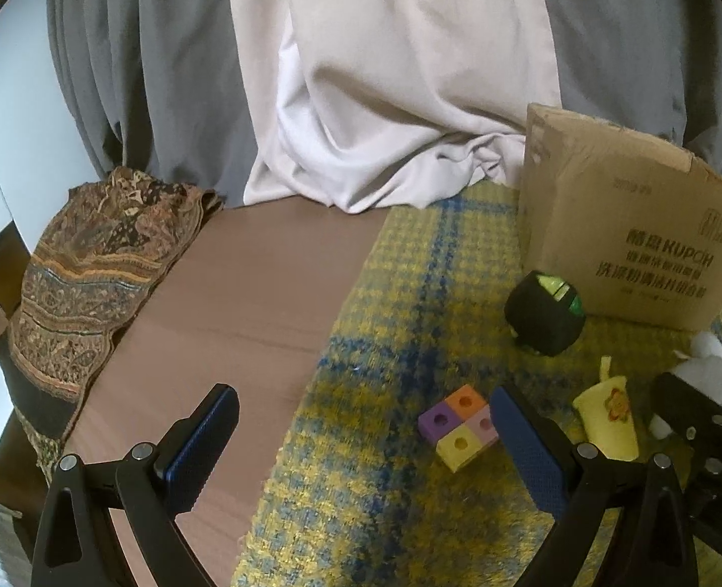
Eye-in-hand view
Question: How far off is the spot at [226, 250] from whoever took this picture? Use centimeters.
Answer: 40.7

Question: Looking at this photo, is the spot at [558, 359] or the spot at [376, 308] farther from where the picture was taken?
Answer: spot at [376, 308]

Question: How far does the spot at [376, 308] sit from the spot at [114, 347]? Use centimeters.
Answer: 32.4

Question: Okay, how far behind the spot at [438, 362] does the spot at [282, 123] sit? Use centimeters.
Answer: 11.0

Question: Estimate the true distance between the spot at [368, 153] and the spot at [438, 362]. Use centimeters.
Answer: 28.4

